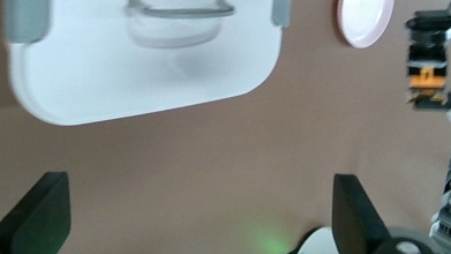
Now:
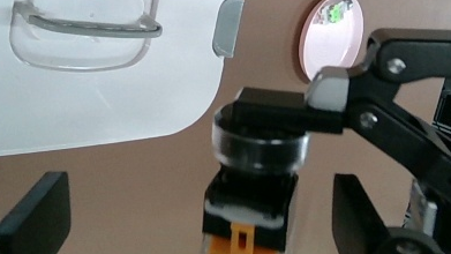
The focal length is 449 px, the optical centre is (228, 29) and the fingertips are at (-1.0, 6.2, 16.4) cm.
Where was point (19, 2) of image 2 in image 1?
out of view
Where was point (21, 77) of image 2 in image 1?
[136, 56]
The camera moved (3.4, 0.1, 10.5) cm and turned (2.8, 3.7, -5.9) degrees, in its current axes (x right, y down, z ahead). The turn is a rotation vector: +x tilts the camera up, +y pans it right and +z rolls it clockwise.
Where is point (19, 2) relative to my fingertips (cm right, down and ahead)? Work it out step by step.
In image 1: out of view, so can't triangulate
Depth by eye ≈ 32.5 cm
Right of the camera ≈ -15.3 cm
Down from the camera ≈ -1.9 cm
From the fingertips = (right, down, depth) − fingertips = (-15.3, -1.9, 32.5) − (-1.0, 6.2, 16.4) = (-14.3, -8.1, 16.1) cm
Is that point where the fingertips would close? no
